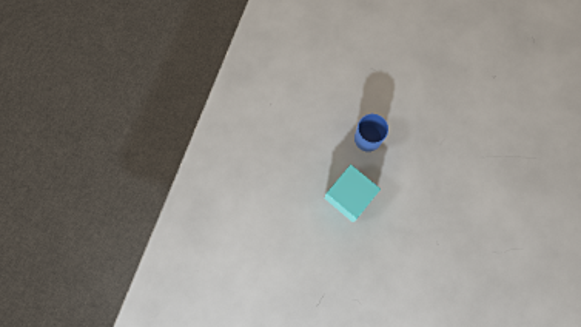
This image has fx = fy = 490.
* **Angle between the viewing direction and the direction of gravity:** 12 deg
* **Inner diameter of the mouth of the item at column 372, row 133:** 1 inch
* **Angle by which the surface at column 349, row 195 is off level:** 0 deg
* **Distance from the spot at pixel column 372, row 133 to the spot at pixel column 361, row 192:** 3 inches
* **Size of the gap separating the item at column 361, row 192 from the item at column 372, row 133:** 1 inch
